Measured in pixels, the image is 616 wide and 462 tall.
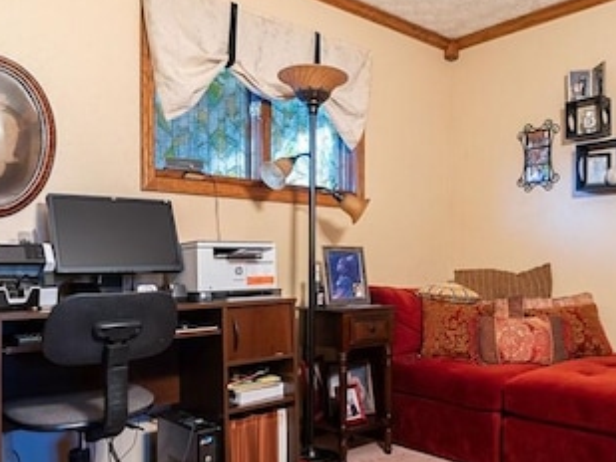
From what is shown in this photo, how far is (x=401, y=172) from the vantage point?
4.10 m

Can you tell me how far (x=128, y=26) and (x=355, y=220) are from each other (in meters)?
1.54

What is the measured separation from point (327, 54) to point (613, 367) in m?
2.41

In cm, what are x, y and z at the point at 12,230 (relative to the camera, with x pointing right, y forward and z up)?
(-119, 251, 0)

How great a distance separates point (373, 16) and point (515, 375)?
8.12ft

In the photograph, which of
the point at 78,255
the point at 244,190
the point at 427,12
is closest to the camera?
the point at 78,255

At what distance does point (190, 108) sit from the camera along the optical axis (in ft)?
9.90

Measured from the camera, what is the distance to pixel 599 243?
349 cm

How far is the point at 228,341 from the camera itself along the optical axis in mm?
2510

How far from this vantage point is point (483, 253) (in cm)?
415

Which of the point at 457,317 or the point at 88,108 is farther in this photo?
the point at 457,317

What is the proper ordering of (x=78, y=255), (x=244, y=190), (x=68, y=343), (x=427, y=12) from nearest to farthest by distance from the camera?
(x=68, y=343) < (x=78, y=255) < (x=244, y=190) < (x=427, y=12)

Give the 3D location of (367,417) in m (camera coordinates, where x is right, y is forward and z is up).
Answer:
(0.34, 3.22, -1.04)

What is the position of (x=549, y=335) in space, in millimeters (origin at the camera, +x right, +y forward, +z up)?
(1331, 3100, -577)

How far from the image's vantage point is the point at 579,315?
3221 millimetres

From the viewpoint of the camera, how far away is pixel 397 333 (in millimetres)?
3376

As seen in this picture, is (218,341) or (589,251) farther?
(589,251)

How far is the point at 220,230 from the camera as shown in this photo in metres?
3.14

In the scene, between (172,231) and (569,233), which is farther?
(569,233)

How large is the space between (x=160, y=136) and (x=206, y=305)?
98 centimetres

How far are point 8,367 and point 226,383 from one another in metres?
0.86

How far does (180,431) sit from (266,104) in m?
1.81

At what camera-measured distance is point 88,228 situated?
2478 millimetres
